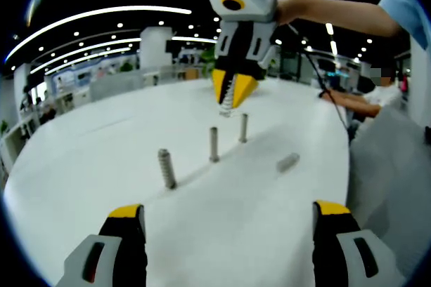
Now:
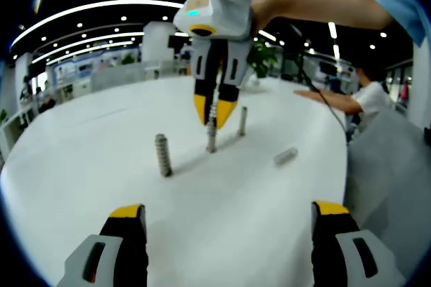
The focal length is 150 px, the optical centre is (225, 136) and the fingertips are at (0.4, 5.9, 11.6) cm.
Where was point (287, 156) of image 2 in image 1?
[290, 162]
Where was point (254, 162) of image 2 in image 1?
[257, 169]
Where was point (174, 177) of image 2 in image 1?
[178, 189]
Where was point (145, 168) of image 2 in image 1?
[148, 182]
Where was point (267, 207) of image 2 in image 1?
[270, 214]
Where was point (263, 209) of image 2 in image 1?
[266, 216]
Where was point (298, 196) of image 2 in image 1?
[300, 200]
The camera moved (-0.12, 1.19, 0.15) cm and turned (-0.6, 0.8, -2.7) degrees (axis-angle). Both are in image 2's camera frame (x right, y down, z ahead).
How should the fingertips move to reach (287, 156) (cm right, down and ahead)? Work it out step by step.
Match in image 1: (290, 162)
Lens distortion: small
With the camera's turn undone = (290, 162) rotated by (0.6, -0.8, 2.7) degrees = (286, 163)
Shift in y = 163 − 156 = 7 px, too small to triangulate
Depth by eye ≈ 22.8 cm
Right of the camera ≈ 10.1 cm
Down from the camera ≈ 3.4 cm
From the fingertips = (right, down, depth) − fingertips = (10.1, 3.4, 22.8) − (0.4, 5.9, 11.6) = (9.7, -2.5, 11.2) cm
Between the fingers? no
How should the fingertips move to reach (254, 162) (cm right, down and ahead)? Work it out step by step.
Match in image 1: (257, 169)
Lens distortion: small
With the camera's turn undone = (257, 169) rotated by (0.6, -0.8, 2.7) degrees = (253, 169)
Shift in y = 169 − 162 = 7 px, too small to triangulate
Depth by eye ≈ 22.5 cm
Right of the camera = (x − centre x) × depth ÷ focal length = (254 − 225) × 22.5 ÷ 150 = 4.3 cm
Down from the camera = (y − centre y) × depth ÷ focal length = (162 − 136) × 22.5 ÷ 150 = 3.9 cm
From the fingertips = (right, down, depth) − fingertips = (4.3, 3.9, 22.5) − (0.4, 5.9, 11.6) = (3.9, -2.0, 10.9) cm
Between the fingers? no
